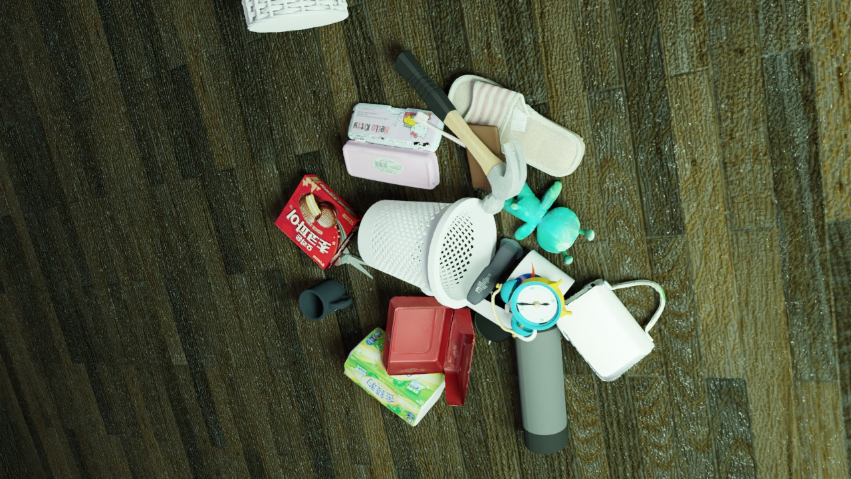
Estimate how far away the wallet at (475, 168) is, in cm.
106.2
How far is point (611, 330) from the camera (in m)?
1.01
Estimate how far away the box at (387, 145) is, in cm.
115.9
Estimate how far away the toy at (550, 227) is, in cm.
105.5
